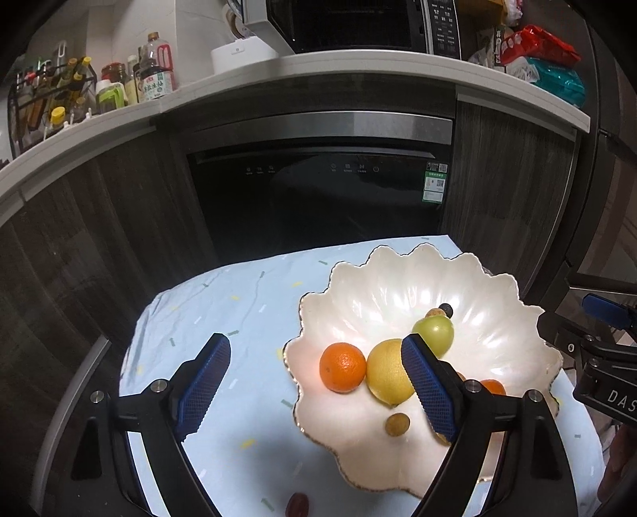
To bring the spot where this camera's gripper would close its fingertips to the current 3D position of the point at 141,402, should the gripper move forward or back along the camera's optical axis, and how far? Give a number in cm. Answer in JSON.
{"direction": "back", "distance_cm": 7.4}

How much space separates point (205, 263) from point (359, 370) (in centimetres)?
62.0

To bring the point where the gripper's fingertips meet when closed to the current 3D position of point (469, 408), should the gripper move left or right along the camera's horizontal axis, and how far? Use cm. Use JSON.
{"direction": "right", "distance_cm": 5.0}

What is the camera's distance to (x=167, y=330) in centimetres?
29.0

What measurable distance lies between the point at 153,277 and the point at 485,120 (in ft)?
2.571

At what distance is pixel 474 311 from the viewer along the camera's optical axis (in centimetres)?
25.7

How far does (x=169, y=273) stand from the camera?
1.815 feet

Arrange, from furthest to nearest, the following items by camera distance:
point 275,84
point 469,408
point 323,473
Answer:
point 275,84
point 323,473
point 469,408

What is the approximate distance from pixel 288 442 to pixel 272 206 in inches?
18.57

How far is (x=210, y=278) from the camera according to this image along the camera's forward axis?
0.373m

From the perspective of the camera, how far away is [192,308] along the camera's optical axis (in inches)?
12.74

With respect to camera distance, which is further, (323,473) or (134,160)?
(134,160)

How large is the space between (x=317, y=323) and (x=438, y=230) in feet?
1.239

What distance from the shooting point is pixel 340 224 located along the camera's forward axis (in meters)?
0.529

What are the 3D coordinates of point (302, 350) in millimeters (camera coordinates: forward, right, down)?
(210, -11, 71)

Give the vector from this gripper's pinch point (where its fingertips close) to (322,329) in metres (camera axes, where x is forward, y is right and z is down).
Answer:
(0.111, 0.008, 0.025)

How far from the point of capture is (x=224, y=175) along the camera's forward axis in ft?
1.662

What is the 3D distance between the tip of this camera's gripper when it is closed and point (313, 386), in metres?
0.093

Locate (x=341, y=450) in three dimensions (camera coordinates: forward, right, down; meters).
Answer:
(0.143, 0.020, 0.132)

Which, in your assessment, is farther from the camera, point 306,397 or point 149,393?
point 306,397

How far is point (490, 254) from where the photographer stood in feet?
1.537

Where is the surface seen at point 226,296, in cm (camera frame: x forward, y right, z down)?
(34.1, -13.0, 3.9)

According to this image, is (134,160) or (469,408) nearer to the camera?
(469,408)

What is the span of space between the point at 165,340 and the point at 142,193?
0.358 meters

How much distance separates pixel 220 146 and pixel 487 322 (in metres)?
0.581

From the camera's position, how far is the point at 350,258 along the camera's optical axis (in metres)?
0.388

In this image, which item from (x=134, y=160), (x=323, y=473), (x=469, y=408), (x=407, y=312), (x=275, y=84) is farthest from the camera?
(x=134, y=160)
